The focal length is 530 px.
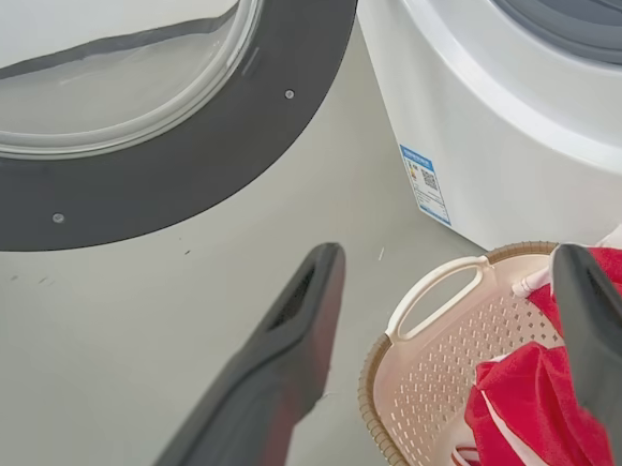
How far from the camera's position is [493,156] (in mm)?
489

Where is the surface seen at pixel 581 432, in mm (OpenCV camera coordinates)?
(157, 119, 297)

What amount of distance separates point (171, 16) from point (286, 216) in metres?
0.480

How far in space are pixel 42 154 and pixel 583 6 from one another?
43.6cm

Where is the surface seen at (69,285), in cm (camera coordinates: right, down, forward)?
(-37.6, 7.9, 95.0)

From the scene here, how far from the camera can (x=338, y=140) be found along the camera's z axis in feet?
3.280

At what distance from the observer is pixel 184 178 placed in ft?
1.658

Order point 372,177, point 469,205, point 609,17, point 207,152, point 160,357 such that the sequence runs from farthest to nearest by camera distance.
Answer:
point 372,177 → point 160,357 → point 469,205 → point 207,152 → point 609,17

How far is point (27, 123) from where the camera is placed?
0.441 metres

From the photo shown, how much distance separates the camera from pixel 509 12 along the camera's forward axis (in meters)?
0.384

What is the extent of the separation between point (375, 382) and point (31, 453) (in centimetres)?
47.5

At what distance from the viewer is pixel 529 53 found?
392 mm

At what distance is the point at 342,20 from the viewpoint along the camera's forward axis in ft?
1.512

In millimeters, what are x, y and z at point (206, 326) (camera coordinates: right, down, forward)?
(-132, 120, 756)

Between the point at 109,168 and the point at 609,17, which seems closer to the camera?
the point at 609,17

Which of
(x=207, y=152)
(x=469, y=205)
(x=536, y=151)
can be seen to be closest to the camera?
(x=536, y=151)

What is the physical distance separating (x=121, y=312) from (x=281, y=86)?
0.498 meters

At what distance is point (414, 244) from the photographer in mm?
721

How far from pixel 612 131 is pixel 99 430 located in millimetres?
640

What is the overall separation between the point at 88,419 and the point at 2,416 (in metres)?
0.137

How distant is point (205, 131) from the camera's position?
48.6cm

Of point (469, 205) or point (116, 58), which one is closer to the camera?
point (116, 58)
